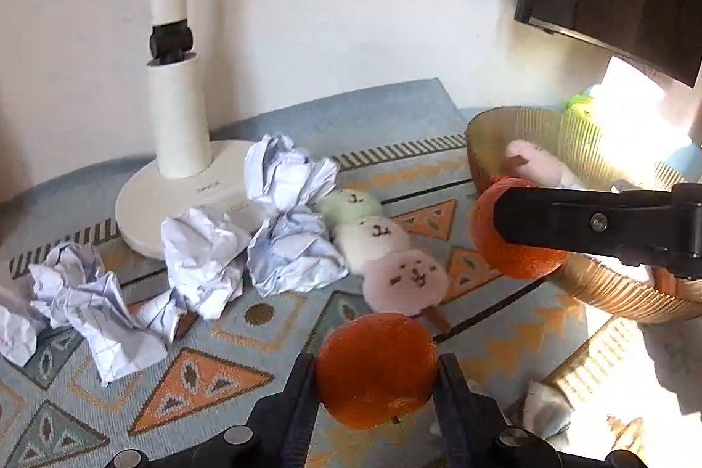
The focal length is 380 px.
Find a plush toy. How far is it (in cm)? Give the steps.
Location: (365, 240)
Opposite edges: (342, 254), (398, 224)
Size in the image = sqrt((398 - 342)^2 + (254 - 224)^2) = 64 px
Actual size: about 4.1 cm
Depth = focal length * actual size / size in the image = 380 * 4.1 / 64 = 24.3 cm
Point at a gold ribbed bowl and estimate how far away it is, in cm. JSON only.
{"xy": [571, 137], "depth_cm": 34.9}
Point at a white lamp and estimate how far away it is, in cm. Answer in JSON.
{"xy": [194, 171], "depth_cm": 28.7}
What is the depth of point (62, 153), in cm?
26.4
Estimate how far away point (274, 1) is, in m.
0.292
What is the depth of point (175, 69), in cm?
22.2
